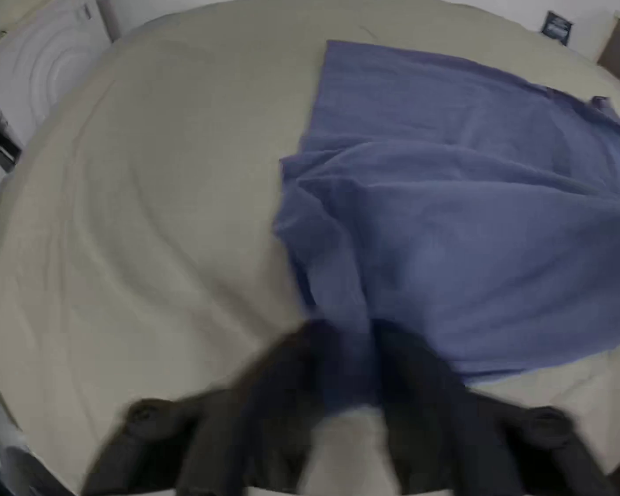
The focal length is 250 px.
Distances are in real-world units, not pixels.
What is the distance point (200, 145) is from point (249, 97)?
0.07 m

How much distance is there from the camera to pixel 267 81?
0.724ft

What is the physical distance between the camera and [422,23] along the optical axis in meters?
0.30

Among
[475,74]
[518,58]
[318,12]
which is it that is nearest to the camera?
[475,74]

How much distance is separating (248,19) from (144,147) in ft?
1.34

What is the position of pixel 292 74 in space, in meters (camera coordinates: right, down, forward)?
(-0.025, -0.181, 0.221)

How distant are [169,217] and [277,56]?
0.769 feet

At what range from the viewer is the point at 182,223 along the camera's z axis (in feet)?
0.54

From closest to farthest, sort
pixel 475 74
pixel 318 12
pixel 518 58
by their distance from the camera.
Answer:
pixel 475 74, pixel 518 58, pixel 318 12

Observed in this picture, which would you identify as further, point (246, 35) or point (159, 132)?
point (246, 35)

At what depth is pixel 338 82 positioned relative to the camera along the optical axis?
211 mm

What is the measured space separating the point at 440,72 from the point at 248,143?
0.736 ft

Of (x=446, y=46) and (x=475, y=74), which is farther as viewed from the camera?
(x=446, y=46)

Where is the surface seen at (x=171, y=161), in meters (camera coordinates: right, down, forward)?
(-0.122, -0.069, 0.187)

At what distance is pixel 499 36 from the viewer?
296 millimetres

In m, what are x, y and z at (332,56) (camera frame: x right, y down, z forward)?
(0.017, -0.217, 0.227)

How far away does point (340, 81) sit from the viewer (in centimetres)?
21.2

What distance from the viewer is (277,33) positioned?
292 millimetres

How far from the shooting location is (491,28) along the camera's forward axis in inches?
12.73

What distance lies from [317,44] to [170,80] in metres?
0.21

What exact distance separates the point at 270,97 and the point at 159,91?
18.4cm

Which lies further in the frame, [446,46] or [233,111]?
[446,46]

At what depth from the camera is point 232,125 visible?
0.638ft
